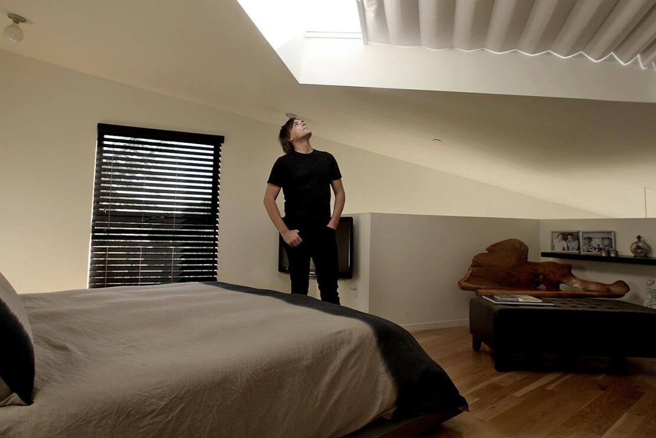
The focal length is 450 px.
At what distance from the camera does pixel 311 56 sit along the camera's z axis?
3.41m

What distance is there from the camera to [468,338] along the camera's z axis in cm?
359

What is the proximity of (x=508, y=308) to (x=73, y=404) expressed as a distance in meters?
2.45

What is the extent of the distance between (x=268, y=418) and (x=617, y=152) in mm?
3626

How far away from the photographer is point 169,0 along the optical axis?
102 inches

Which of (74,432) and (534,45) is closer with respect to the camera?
(74,432)

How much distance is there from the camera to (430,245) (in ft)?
13.2

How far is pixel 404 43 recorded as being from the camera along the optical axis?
3.05 m

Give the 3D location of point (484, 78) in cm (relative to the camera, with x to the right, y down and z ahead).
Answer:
(100, -91, 291)

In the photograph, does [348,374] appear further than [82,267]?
No

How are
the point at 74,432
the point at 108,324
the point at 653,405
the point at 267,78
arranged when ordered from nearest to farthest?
the point at 74,432, the point at 108,324, the point at 653,405, the point at 267,78

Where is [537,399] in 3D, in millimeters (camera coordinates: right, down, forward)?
(1008, 869, 2280)

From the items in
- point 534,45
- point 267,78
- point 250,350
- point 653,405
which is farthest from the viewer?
point 267,78

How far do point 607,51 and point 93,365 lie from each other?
2.97 meters

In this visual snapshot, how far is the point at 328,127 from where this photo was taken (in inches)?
188

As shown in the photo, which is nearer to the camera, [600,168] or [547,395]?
[547,395]

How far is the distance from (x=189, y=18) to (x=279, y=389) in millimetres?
2434

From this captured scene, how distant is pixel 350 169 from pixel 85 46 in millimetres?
3002

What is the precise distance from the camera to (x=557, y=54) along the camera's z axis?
280 centimetres

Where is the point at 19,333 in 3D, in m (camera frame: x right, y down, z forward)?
(-0.70, 0.26, 1.01)

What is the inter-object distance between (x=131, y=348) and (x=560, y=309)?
2.45m

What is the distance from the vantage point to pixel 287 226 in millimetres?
2792

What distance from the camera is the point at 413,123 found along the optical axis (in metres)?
3.96
